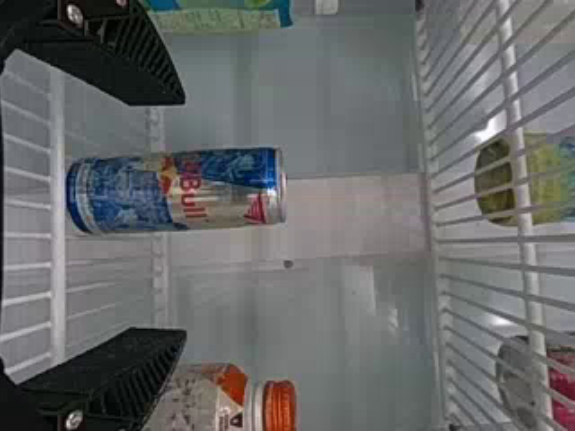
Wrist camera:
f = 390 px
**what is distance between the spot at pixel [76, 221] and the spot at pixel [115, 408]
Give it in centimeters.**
About 16.2cm.

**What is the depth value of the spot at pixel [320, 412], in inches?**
About 15.6in.

